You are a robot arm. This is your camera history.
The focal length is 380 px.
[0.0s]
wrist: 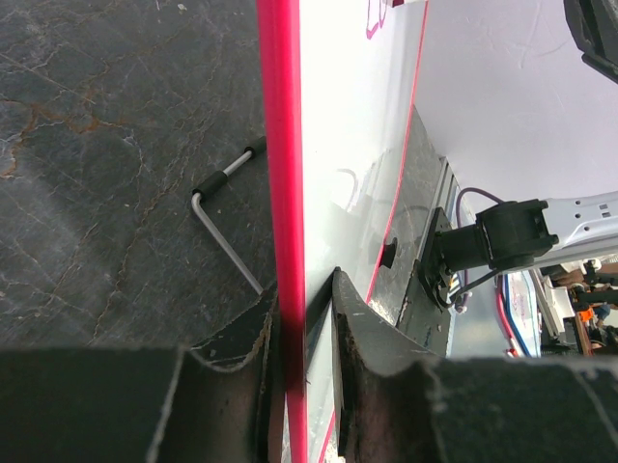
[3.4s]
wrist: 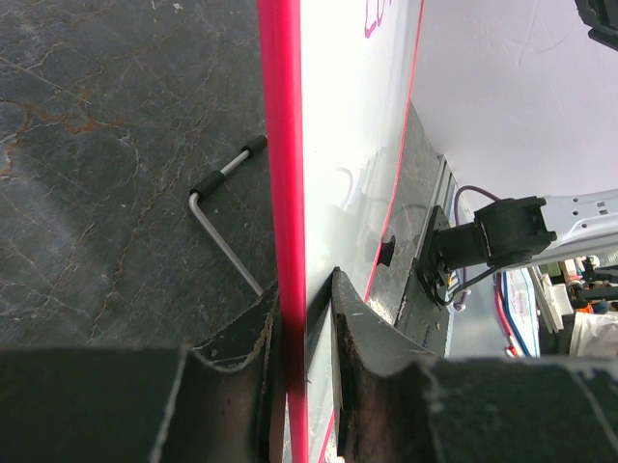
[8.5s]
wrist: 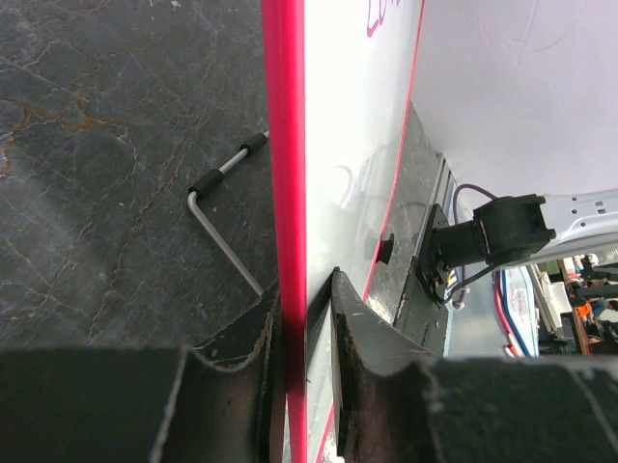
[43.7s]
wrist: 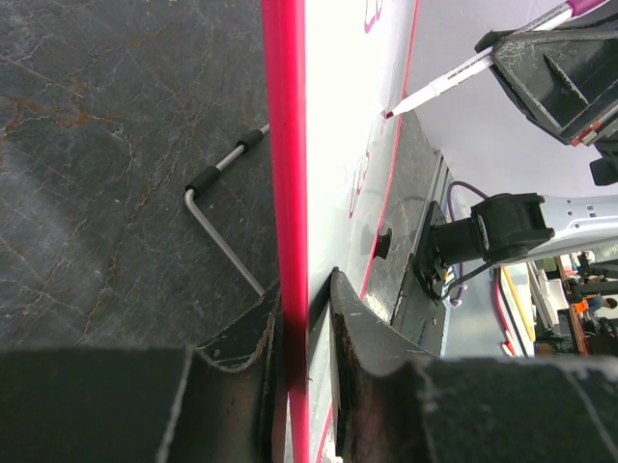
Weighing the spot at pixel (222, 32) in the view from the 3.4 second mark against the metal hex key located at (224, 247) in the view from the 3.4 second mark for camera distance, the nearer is the metal hex key located at (224, 247) in the view from the 3.4 second mark.
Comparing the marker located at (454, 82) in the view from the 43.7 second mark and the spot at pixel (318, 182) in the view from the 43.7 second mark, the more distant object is the marker located at (454, 82) in the view from the 43.7 second mark.
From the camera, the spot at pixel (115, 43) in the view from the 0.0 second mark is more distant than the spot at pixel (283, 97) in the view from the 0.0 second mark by 150 millimeters.
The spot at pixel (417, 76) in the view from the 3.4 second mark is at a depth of 737 millimeters.
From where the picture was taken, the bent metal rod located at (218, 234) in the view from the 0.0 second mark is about 244 millimeters away.
